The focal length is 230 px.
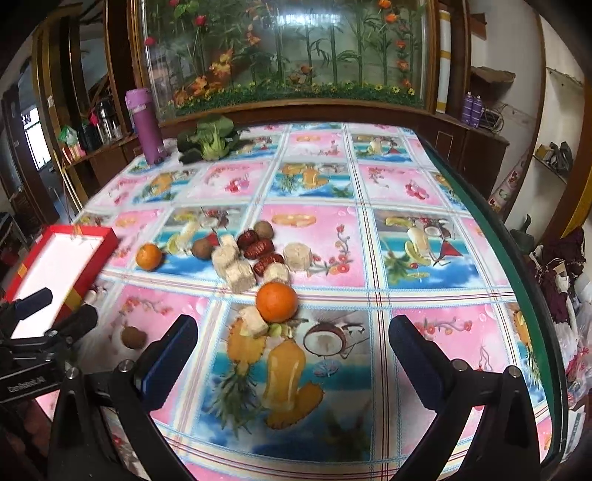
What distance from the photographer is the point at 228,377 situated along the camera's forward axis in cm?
14.4

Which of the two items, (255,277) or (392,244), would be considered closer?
(255,277)

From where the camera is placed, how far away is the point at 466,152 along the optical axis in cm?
93.2

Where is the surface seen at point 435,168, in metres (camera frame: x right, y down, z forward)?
(0.285, -0.164, 0.371)

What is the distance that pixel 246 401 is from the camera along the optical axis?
0.131m

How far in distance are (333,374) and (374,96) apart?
134.1cm

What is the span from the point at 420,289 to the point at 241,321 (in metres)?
0.163

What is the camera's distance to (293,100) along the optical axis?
41.13 inches

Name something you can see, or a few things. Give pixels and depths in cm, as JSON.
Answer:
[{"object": "red dates", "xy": [259, 248], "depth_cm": 22.0}, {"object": "pale block", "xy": [254, 321], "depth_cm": 15.9}]

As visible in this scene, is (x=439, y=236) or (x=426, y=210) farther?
(x=426, y=210)

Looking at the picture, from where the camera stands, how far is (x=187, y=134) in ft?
1.202

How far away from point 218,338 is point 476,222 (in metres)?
0.358

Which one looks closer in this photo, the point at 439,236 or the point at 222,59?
the point at 439,236

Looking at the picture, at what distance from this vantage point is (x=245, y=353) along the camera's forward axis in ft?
0.520

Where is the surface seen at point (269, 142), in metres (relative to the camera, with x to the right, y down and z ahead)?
(-0.053, -0.239, 0.466)

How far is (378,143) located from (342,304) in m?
0.400

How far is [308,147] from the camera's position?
0.438m

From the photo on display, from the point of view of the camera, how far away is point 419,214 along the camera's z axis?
266 millimetres
